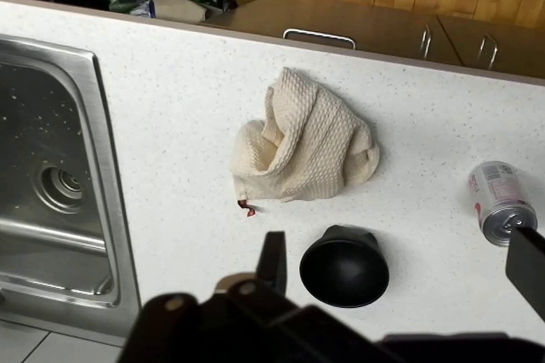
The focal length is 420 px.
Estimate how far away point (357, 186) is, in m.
0.55
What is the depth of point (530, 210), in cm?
42.0
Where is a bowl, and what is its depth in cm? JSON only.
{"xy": [344, 273], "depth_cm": 59.4}
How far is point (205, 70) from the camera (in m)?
0.51
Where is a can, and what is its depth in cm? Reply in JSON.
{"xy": [498, 195], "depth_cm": 44.2}
